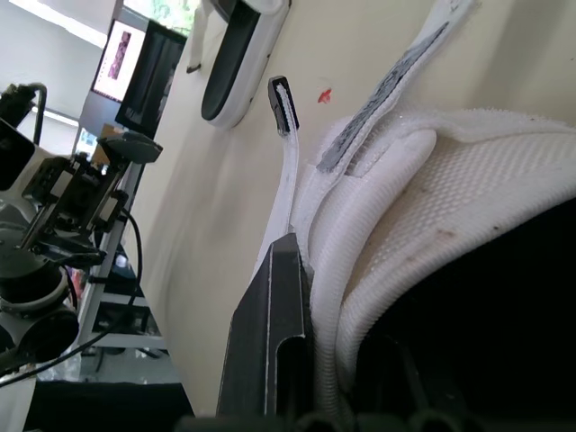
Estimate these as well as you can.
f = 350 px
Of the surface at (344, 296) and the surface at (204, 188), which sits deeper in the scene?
the surface at (204, 188)
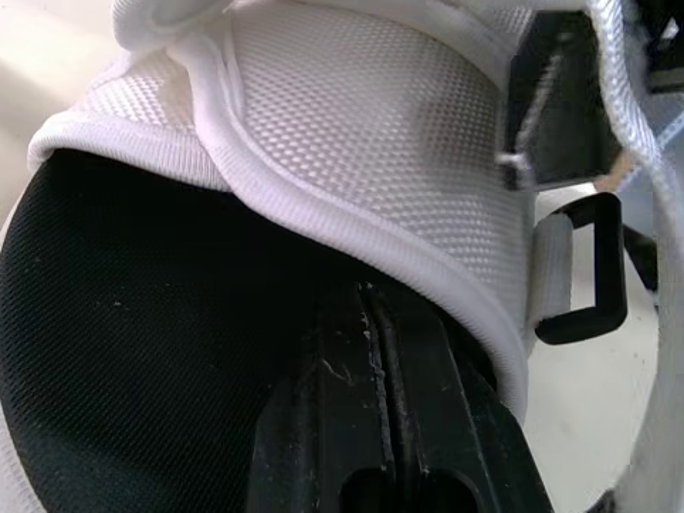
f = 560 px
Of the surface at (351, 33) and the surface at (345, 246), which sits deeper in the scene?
the surface at (351, 33)
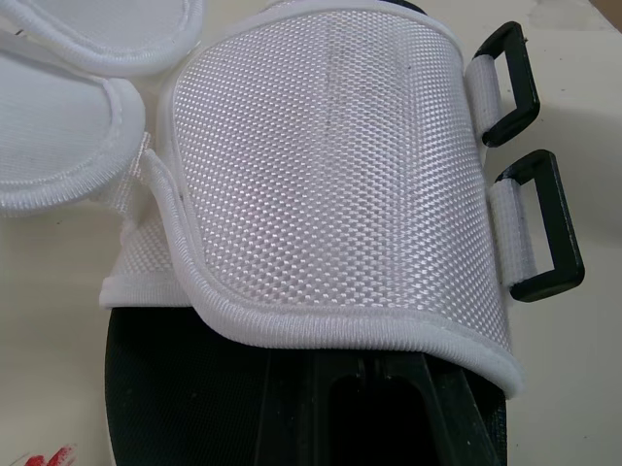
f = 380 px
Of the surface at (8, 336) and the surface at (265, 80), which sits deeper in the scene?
the surface at (8, 336)
